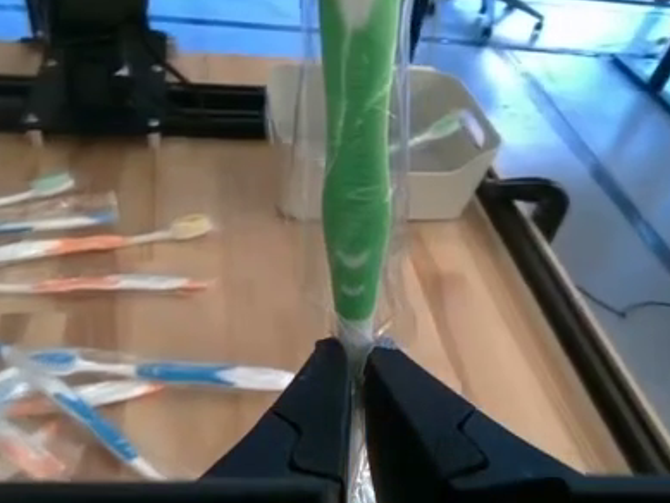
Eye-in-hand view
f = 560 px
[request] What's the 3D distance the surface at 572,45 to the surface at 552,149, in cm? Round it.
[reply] 121
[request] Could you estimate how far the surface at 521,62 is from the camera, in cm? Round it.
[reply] 302
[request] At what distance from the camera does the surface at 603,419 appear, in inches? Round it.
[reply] 15
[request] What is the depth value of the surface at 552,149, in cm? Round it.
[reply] 242
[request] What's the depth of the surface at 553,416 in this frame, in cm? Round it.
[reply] 39
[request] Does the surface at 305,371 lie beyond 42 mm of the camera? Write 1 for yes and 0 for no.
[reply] 1
